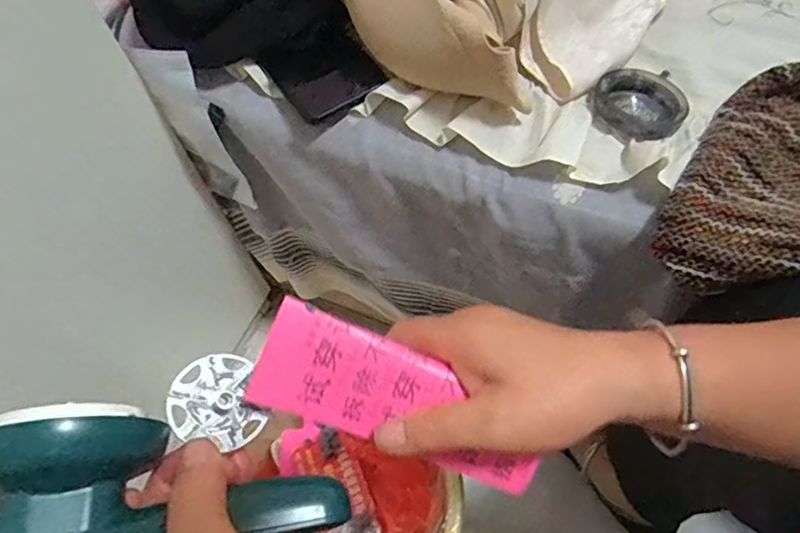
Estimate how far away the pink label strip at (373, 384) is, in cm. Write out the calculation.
Edge pixels: (261, 349), (539, 466)
Physical size: about 14.4 cm
Size in pixels = sqrt((539 - 261)^2 + (466 - 349)^2) = 302 px
Focal length: about 590 px
Distance = focal length * physical size / size in pixels = 590 * 14.4 / 302 = 28.1 cm
